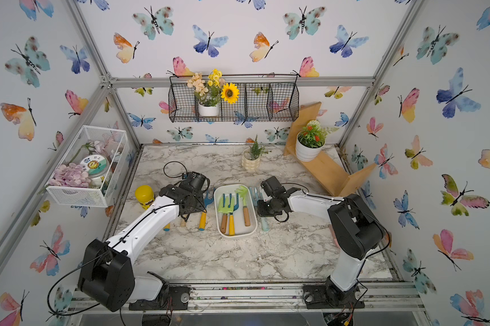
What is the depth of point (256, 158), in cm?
107.2
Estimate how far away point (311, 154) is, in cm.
101.2
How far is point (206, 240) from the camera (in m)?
0.89
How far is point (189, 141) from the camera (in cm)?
125.8
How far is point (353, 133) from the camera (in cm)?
116.3
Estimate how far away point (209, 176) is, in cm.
110.6
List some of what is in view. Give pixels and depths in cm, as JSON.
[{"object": "wooden stand", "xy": [327, 170], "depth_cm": 103.3}, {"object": "small woven pot plant", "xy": [251, 156], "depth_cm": 104.4}, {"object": "white pot red green plant", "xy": [309, 144], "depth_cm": 96.7}]
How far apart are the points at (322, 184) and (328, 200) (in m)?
0.44
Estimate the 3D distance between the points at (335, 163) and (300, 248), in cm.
46.4
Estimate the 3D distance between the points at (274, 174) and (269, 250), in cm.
39.0
